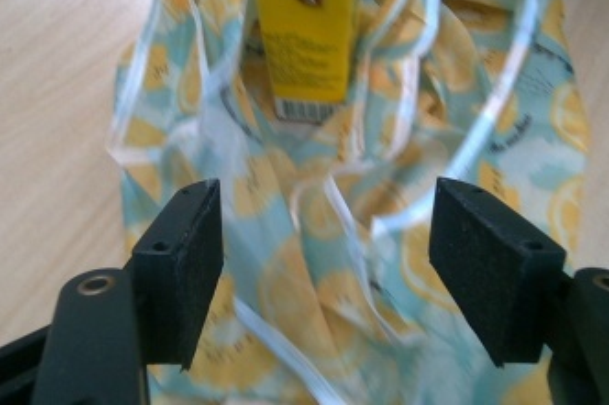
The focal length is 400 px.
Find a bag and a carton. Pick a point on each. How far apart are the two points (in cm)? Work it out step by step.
Bag: at (409, 268), depth ~ 17.9 cm
Carton: at (307, 39), depth ~ 17.8 cm
Difference in the image plane ~ 11.3 cm
Depth difference = 17.9 - 17.8 = 0.1 cm
Total distance = sqrt(difference in the image plane**2 + depth difference**2) = sqrt(11.3**2 + 0.1**2) = 11.3 cm
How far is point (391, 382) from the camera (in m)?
0.171
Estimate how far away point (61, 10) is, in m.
0.301
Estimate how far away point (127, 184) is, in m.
0.211
